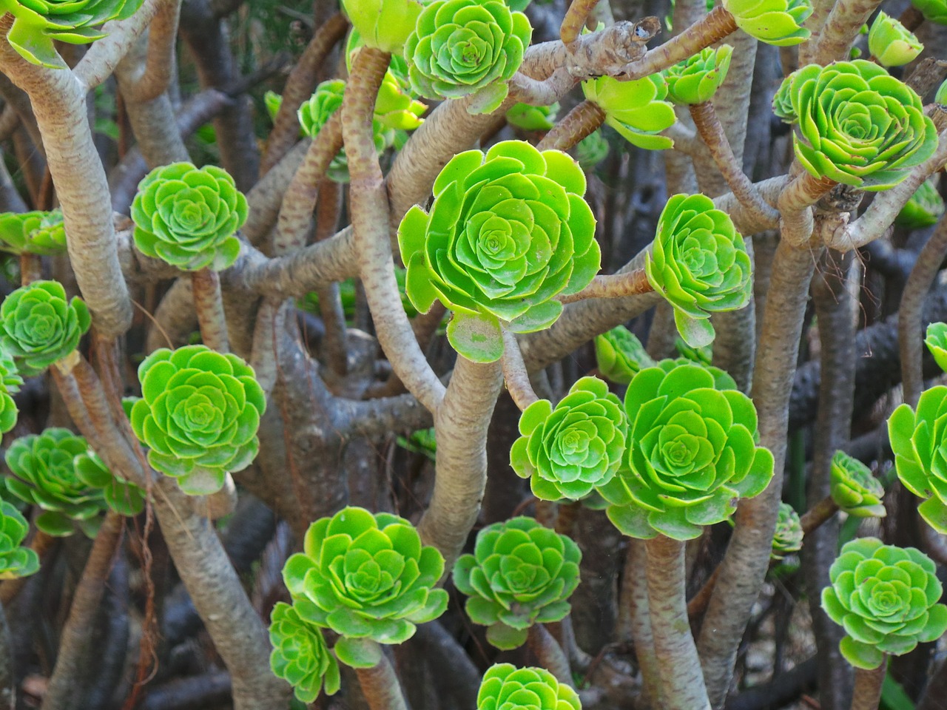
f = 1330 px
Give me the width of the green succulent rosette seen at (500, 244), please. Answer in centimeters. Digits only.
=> 15.5
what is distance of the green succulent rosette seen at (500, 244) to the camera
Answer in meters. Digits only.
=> 0.937
